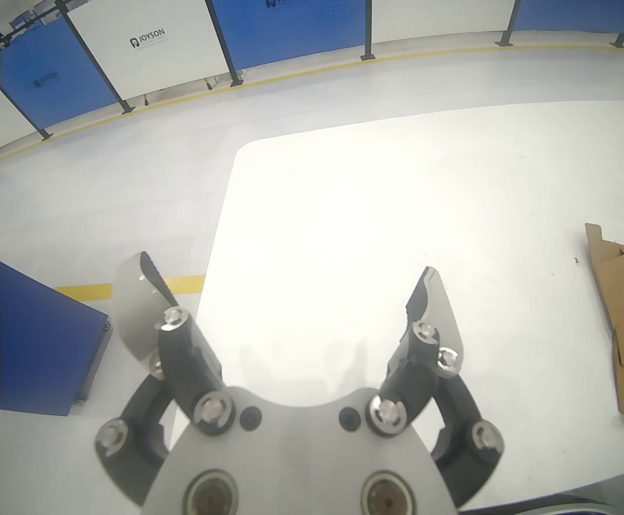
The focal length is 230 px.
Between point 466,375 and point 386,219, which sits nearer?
point 466,375

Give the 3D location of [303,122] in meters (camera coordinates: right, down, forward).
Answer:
(0.005, -1.151, 1.975)

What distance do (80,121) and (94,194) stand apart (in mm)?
2408

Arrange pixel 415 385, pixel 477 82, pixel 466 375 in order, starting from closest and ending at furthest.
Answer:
pixel 415 385 → pixel 466 375 → pixel 477 82

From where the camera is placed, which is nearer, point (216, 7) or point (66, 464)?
point (66, 464)

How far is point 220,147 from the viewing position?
6.567ft

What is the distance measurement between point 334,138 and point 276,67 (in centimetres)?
313.8

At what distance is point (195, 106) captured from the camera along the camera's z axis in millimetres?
2638

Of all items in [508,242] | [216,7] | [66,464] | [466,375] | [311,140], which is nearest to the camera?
[466,375]

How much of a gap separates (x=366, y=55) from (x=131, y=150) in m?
2.684

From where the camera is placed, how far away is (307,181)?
42.3cm

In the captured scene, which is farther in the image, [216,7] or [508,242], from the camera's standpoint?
[216,7]

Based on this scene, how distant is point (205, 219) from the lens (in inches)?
60.27

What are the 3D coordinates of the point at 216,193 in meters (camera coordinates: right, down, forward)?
(-0.623, -0.453, 1.659)

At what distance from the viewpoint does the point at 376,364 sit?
0.239 meters

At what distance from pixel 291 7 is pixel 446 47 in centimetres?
168.7

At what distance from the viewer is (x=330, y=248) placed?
1.085 ft

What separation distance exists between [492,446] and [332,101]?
2518 millimetres

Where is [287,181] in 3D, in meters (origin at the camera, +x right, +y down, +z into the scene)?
(-0.029, -0.140, 0.433)

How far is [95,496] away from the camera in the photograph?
731 mm

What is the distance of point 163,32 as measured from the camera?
2323 mm

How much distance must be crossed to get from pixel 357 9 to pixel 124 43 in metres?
2.568

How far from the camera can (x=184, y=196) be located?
171.0 cm
